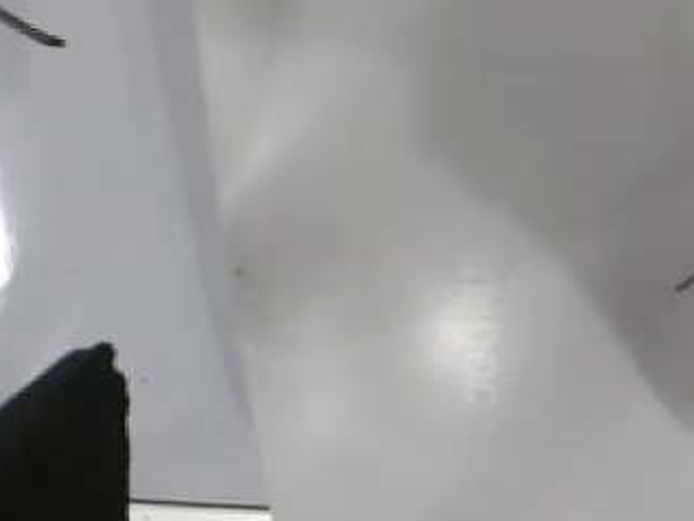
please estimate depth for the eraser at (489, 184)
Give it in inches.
4.7 inches.

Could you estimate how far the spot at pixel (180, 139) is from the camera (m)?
0.160 meters.

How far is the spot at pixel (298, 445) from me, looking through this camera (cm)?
14.4 centimeters.

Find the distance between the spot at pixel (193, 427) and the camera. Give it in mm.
190 millimeters.

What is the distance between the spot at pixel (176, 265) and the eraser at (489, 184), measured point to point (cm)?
6.8 centimeters.

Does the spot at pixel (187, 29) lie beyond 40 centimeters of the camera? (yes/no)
No.

